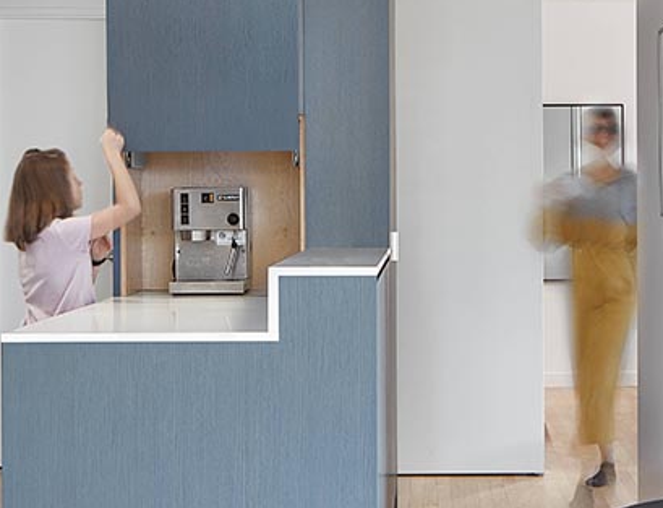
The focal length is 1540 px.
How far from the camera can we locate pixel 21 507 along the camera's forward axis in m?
3.72

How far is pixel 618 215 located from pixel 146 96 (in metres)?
2.77

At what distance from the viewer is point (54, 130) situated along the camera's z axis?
23.8 ft

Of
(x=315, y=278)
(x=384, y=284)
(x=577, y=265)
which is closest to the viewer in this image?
(x=315, y=278)

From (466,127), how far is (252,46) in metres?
2.35

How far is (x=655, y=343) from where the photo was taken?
18.8ft

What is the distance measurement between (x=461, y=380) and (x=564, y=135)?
3.57 m

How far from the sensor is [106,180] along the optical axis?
729 cm

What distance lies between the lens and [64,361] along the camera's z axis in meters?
3.71

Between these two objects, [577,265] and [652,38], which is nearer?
[652,38]

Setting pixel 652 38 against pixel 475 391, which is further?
pixel 475 391

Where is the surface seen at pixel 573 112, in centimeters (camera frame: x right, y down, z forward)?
(159, -93, 1034)

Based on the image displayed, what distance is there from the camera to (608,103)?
407 inches

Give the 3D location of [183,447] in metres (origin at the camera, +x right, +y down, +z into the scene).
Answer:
(-0.36, 0.47, 3.77)

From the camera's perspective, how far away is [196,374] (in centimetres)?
375

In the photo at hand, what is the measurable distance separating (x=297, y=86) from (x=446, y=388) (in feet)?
8.39

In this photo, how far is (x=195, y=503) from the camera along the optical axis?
3780 millimetres

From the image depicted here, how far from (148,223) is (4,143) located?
182 centimetres

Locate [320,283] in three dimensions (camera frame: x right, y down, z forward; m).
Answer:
(-0.03, 0.07, 3.76)

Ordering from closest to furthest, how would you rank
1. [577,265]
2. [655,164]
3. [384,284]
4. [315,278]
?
[315,278] < [384,284] < [655,164] < [577,265]

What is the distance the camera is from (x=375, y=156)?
214 inches

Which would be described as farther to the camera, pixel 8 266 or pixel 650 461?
pixel 8 266

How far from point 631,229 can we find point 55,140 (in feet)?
8.82
